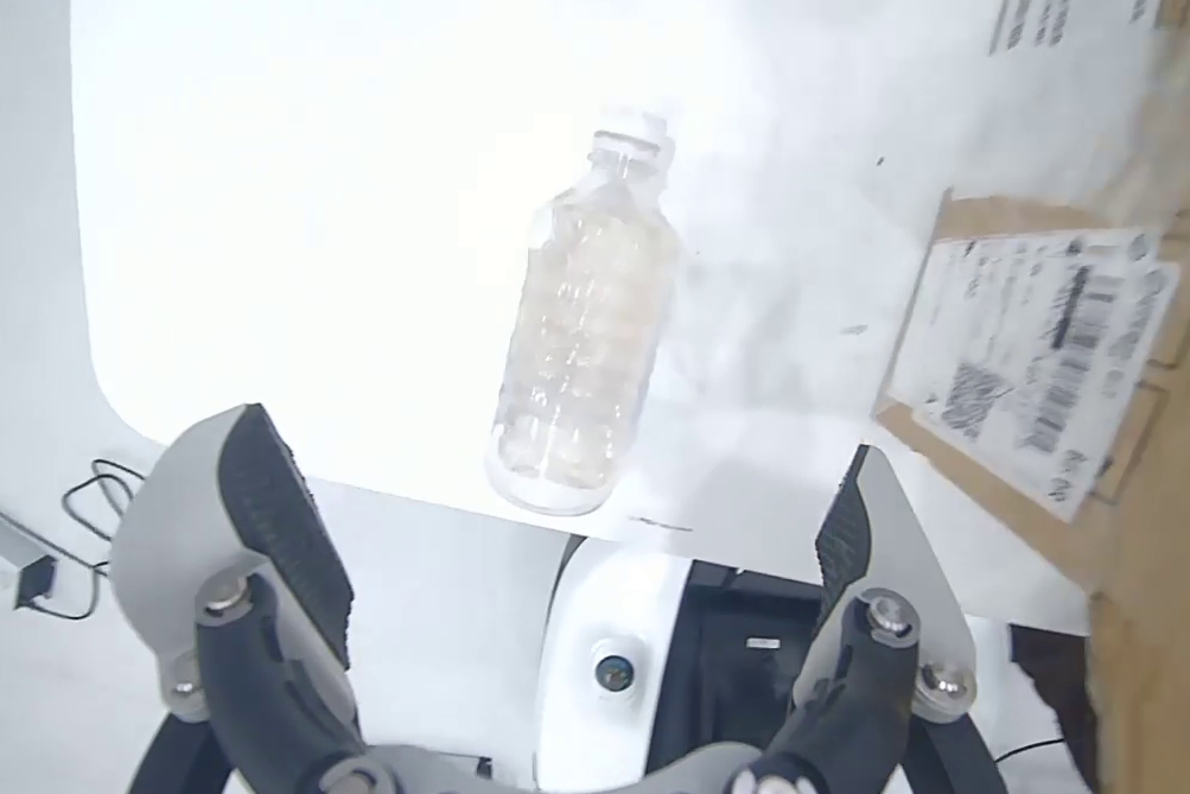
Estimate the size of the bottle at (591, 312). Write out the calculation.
True span ~ 21.4 cm
Edges: (551, 513), (631, 114)
Apparent span = sqrt((631 - 551)**2 + (513 - 114)**2) = 407 px
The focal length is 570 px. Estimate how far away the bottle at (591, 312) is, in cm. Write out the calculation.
Distance = focal length * true span / apparent span = 570 * 21.4 / 407 = 30.0 cm
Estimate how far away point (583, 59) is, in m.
0.259
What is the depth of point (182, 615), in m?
0.075
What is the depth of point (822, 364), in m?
0.293
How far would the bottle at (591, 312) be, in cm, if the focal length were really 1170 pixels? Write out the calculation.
Distance = focal length * true span / apparent span = 1170 * 21.4 / 407 = 61.5 cm
